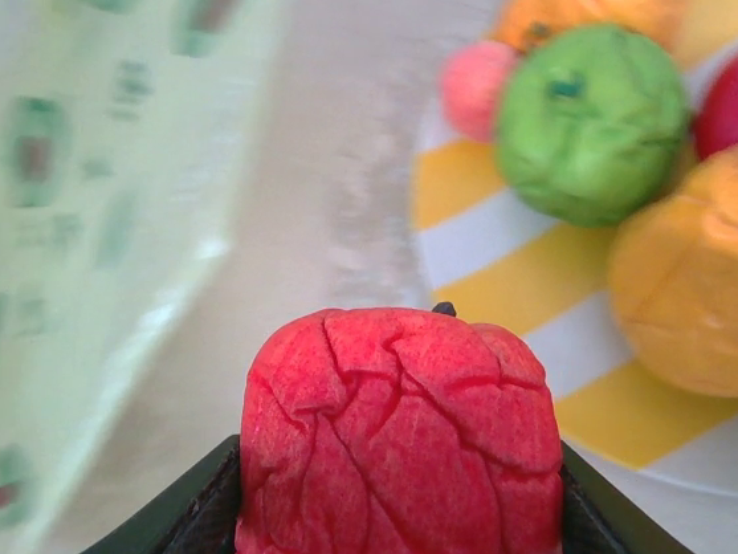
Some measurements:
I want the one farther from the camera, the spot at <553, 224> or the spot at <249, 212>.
The spot at <249, 212>.
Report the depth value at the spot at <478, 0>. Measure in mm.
291 mm.
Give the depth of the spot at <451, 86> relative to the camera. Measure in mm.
229 mm.
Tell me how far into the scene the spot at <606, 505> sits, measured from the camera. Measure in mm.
67 mm.
